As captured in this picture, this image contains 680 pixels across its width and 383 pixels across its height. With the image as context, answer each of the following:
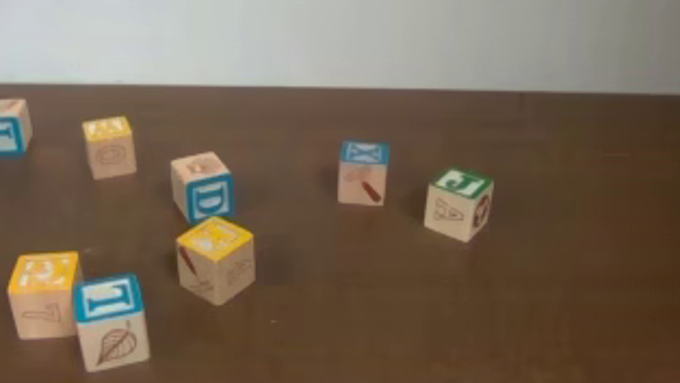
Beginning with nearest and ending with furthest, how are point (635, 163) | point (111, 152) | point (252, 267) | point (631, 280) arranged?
point (252, 267)
point (631, 280)
point (111, 152)
point (635, 163)

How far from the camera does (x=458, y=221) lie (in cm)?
43.1

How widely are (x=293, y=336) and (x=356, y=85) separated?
0.32 metres

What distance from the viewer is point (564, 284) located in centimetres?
40.2

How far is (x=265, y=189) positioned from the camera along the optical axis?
1.555 ft

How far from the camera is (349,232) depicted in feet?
1.43

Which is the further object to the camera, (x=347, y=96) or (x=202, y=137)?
(x=347, y=96)

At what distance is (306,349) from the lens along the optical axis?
0.35 meters

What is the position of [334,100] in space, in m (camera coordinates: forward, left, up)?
(0.608, 0.005, 0.079)

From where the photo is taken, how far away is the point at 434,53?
0.62 meters

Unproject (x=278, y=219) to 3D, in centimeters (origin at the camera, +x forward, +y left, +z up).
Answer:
(44.3, 3.9, -1.8)

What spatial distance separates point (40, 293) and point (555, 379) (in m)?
0.25

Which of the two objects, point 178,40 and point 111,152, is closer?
point 111,152

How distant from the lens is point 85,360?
0.32 metres

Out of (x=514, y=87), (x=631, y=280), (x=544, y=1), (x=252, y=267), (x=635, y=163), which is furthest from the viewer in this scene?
(x=514, y=87)

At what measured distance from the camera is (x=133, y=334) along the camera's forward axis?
1.059 feet

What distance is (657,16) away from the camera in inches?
23.87

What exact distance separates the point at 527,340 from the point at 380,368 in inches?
3.10

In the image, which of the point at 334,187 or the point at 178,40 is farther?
the point at 178,40

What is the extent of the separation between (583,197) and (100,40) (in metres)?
0.41

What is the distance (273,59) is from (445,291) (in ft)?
0.99

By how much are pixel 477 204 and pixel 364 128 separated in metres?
0.16

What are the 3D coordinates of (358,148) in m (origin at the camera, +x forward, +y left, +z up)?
(0.461, -0.011, 0.028)
